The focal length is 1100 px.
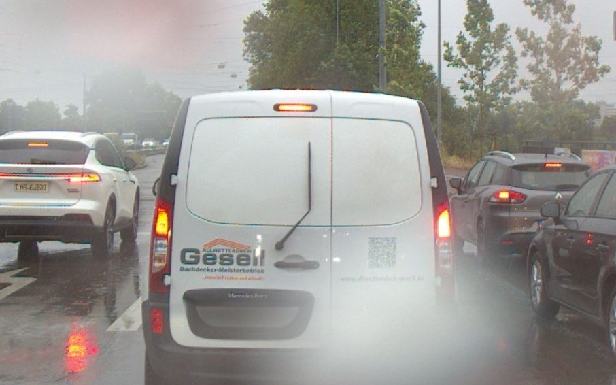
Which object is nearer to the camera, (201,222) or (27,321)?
(201,222)

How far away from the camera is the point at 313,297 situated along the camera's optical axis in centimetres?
574

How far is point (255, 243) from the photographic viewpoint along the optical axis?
5.78m

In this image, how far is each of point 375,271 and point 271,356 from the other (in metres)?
0.68

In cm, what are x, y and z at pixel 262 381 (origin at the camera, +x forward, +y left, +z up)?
(570, 23, -92)

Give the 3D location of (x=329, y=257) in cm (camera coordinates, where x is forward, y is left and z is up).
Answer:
(576, -11, -32)

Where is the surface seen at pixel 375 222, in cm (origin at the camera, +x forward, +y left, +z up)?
(578, -36, -15)

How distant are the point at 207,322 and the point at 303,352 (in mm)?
518

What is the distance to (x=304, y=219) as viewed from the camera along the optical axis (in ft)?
18.8

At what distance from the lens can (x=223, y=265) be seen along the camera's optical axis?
577cm

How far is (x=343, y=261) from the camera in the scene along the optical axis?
577 centimetres

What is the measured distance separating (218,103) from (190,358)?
128cm

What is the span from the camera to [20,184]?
14.1 meters

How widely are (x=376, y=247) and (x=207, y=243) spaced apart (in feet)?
2.91

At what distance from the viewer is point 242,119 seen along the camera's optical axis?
579 cm

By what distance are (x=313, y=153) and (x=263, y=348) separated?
3.29ft

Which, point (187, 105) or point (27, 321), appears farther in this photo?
point (27, 321)

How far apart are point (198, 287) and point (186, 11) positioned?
140 centimetres

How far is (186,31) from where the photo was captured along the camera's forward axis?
5811 mm

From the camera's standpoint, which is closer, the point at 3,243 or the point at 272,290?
the point at 272,290

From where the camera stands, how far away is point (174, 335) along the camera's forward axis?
570 cm
